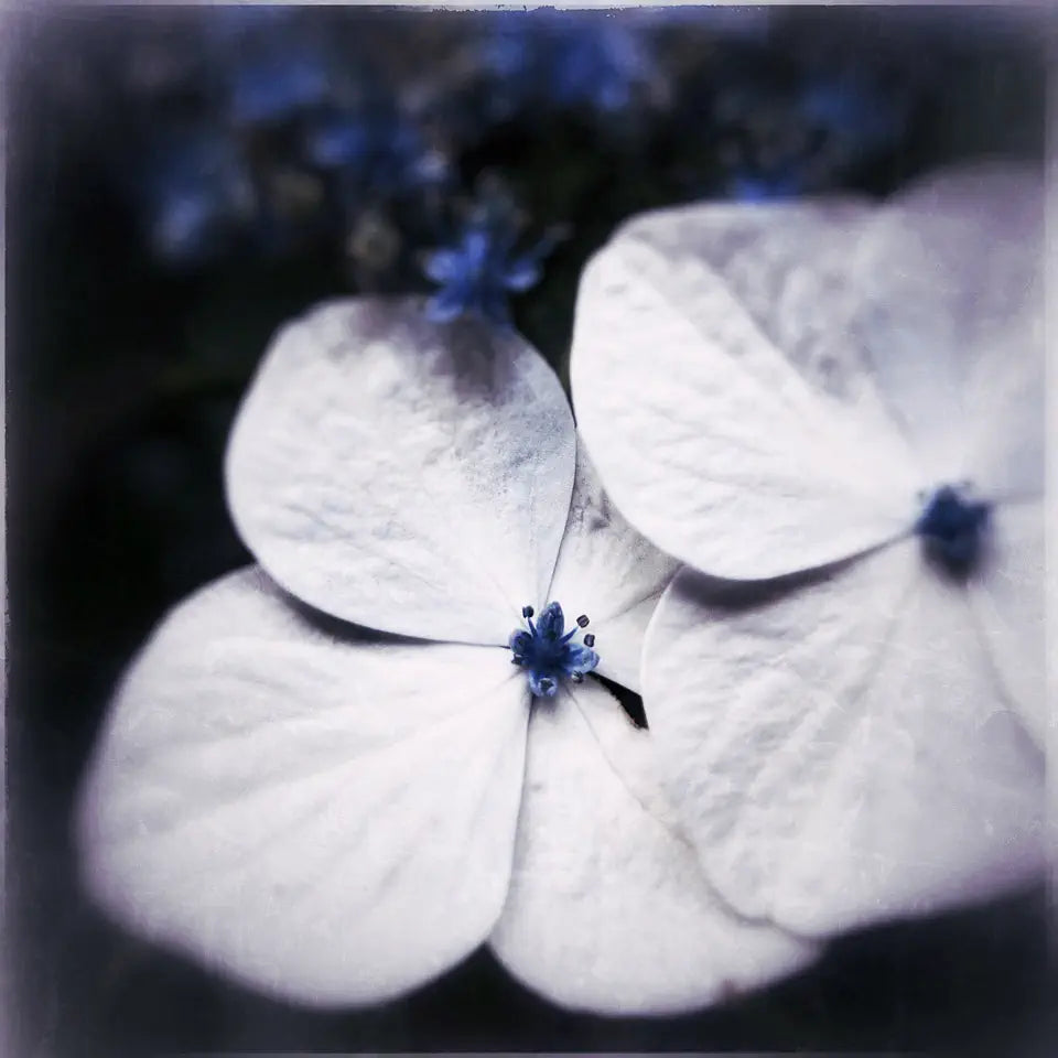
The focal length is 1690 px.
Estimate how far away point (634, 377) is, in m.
0.093
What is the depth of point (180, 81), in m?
0.095
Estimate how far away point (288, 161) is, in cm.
9.6
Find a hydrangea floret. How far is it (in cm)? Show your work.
Position in the image: (835, 532)
Edge pixels: (808, 202), (874, 918)
Span in pixels = √((874 − 808)² + (918 − 202)²) = 719 px
Real span ≈ 3.9 cm
Distance = focal length × real span / span in pixels = 1690 × 3.9 / 719 = 9.2 cm
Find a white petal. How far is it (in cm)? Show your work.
Position in the image: (306, 798)
Edge pixels: (95, 758), (511, 838)
Span in pixels = √((511 − 95)² + (838 − 758)²) = 424 px
Real span ≈ 2.3 cm
Distance = focal length × real span / span in pixels = 1690 × 2.3 / 424 = 9.2 cm
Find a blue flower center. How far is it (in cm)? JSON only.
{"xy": [551, 650], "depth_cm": 9.2}
